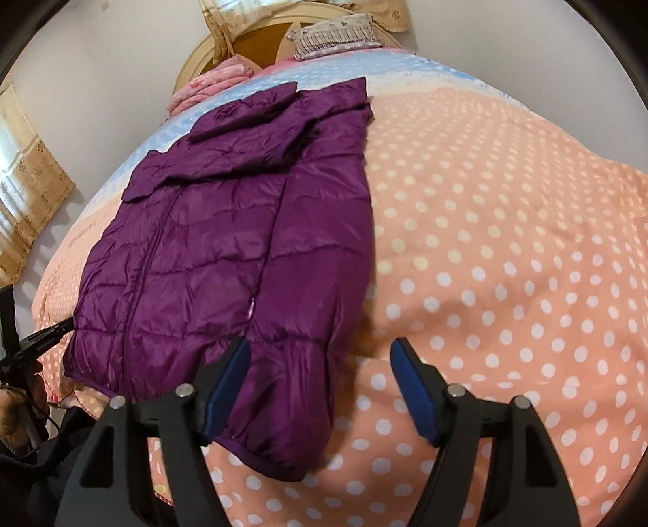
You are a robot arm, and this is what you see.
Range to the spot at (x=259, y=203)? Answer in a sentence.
The camera is separated from the spot at (x=259, y=203) by 20.3 cm.
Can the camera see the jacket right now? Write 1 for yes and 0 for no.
1
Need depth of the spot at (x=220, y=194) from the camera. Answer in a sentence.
Relative to the camera, the spot at (x=220, y=194) sits at a depth of 22.5 cm.
